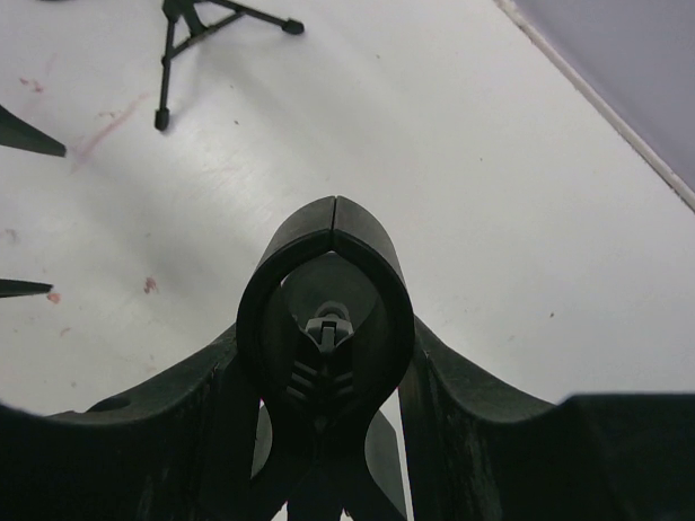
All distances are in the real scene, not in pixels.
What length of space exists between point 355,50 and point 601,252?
1.102ft

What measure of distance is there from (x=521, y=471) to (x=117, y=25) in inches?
21.47

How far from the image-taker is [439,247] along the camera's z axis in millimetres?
454

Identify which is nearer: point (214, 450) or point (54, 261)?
point (214, 450)

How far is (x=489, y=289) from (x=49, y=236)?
44.3cm

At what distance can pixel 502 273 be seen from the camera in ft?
1.497

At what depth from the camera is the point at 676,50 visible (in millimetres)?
390

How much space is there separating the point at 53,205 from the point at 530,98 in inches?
19.83

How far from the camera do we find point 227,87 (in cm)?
45.3

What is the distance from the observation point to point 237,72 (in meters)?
0.455

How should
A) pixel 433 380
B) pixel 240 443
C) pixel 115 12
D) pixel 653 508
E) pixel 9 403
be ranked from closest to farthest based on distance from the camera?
pixel 653 508, pixel 433 380, pixel 240 443, pixel 9 403, pixel 115 12

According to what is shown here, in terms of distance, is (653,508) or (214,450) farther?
(214,450)

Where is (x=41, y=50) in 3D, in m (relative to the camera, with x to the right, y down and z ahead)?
(-0.310, -0.213, 0.445)

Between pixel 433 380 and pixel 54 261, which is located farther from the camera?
pixel 54 261

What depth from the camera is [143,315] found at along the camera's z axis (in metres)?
0.433

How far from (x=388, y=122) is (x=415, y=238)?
125 millimetres

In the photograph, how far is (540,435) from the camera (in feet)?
0.143

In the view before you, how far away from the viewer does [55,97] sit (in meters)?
0.442

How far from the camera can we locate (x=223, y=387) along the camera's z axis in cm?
9.3

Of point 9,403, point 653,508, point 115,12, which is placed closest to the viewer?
point 653,508

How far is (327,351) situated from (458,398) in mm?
73

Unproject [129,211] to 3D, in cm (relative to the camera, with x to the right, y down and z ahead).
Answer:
(-21.7, -4.9, 43.9)

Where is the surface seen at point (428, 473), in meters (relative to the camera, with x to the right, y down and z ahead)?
(0.016, 0.042, 0.087)
